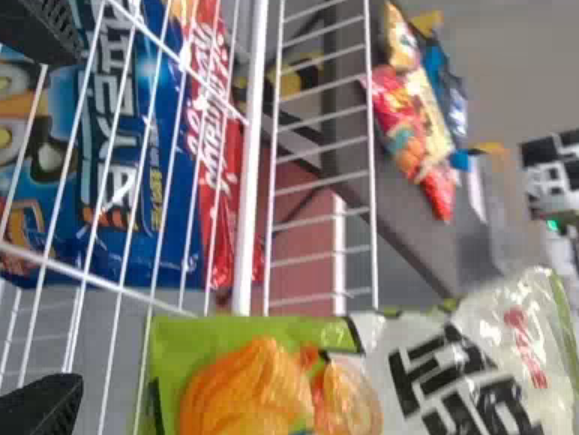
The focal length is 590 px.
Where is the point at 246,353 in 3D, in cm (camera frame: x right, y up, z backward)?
(-2.1, -6.8, -29.9)

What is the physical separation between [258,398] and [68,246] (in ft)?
0.569

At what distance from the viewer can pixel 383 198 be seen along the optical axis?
120.5cm

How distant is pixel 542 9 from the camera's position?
1.683 metres

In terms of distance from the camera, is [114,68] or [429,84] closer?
[114,68]

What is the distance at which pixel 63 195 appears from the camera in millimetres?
389

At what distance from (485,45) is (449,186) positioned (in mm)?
581

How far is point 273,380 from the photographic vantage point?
28.9 centimetres

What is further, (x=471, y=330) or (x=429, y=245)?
(x=429, y=245)

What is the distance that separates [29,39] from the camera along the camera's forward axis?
0.460 ft

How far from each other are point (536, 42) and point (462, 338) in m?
1.769

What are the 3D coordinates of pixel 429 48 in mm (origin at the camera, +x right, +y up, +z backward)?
(389, 469, -1619)

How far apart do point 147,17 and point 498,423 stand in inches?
13.36

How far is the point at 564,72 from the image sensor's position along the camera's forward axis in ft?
6.256

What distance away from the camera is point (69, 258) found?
38.2 cm

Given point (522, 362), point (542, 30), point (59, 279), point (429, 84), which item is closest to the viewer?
point (522, 362)

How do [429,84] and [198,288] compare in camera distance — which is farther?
[429,84]

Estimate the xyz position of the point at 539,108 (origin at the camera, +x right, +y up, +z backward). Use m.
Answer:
(0.909, 0.397, -2.104)

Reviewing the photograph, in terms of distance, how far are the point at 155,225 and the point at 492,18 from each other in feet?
5.361

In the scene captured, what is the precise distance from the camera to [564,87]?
1.979 meters

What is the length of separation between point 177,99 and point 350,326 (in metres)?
0.207

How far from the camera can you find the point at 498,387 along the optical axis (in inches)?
10.66

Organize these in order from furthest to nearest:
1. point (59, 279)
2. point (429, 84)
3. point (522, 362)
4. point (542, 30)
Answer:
1. point (542, 30)
2. point (429, 84)
3. point (59, 279)
4. point (522, 362)
